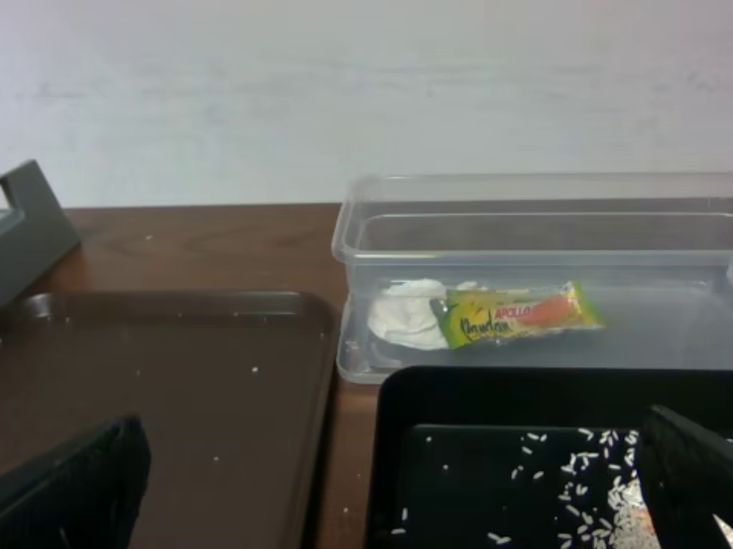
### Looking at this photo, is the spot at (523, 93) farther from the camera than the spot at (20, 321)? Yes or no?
Yes.

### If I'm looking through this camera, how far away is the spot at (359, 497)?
It's roughly 27.3 cm from the lens.

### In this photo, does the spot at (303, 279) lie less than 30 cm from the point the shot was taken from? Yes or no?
No.

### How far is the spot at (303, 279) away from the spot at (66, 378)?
The distance is about 20.4 cm.

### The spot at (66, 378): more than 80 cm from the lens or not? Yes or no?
No.

